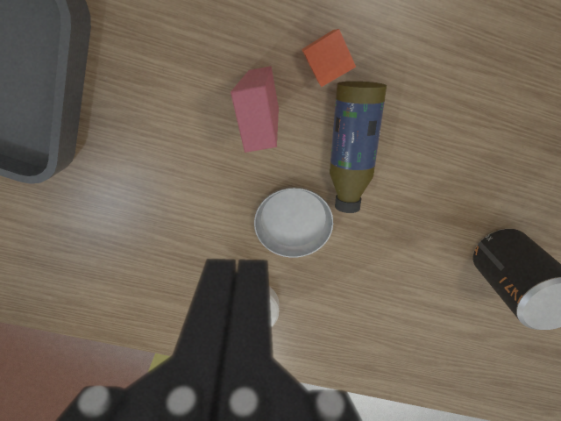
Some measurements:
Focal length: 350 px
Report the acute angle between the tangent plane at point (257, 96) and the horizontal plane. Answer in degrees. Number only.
0
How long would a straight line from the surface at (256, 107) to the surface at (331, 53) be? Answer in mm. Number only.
133
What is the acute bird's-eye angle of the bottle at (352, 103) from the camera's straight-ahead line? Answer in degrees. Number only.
0
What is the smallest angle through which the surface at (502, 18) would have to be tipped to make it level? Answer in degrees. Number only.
0
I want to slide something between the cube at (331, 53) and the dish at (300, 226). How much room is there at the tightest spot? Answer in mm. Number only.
118
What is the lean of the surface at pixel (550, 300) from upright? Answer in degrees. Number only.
90
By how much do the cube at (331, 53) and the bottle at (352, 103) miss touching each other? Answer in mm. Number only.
7
